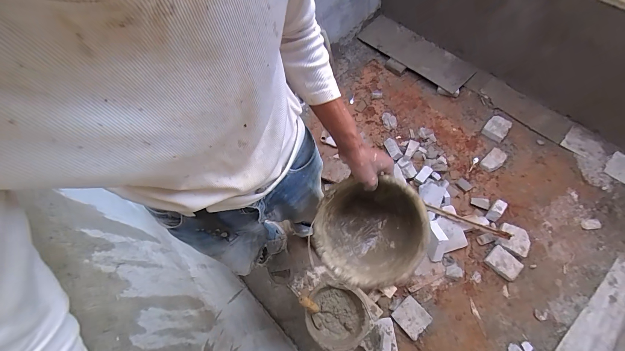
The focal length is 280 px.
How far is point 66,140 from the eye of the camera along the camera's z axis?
0.692 feet

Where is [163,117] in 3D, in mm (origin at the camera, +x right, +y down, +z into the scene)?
(-141, -55, 263)

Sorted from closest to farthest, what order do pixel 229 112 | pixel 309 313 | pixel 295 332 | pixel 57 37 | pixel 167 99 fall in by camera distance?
pixel 57 37 < pixel 167 99 < pixel 229 112 < pixel 309 313 < pixel 295 332

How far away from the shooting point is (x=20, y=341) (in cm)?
25.1

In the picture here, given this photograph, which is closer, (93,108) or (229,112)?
(93,108)

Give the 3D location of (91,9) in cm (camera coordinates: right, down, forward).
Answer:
(-13.0, -9.8, 16.3)

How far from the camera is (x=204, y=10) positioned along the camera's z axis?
0.216 meters

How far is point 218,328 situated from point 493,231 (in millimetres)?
2204

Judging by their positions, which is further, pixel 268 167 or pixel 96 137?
pixel 268 167

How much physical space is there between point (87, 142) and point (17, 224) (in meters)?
0.099

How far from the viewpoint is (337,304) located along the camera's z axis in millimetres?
1235

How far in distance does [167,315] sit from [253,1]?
1110 millimetres

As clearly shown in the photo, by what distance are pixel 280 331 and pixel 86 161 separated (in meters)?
2.250

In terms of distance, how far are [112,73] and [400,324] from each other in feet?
7.732

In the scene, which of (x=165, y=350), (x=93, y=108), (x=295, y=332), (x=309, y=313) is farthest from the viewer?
(x=295, y=332)

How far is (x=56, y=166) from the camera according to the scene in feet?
0.705

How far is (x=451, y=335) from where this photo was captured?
2037 millimetres

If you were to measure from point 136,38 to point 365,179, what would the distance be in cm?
43.6

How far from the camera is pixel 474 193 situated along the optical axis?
8.123ft

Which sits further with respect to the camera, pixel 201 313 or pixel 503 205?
pixel 503 205

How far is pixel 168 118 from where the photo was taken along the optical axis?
26.7 centimetres

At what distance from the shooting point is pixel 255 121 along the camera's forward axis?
0.368 m

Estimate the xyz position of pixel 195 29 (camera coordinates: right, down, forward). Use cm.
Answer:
(-9.4, -11.7, 22.3)
